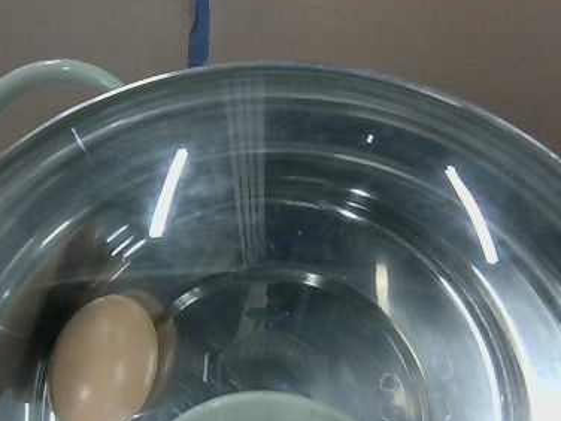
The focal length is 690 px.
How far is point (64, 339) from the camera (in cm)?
26.7
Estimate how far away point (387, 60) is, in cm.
32.9
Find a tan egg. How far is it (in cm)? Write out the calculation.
Position in the image: (105, 354)
Edge pixels: (51, 358), (154, 376)
Span in pixels = √((154 - 51)² + (376 - 358)²) = 105 px
Actual span ≈ 4.0 cm
Distance = focal length · actual span / span in pixels = 690 · 4.0 / 105 = 26.3 cm
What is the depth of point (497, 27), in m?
0.32
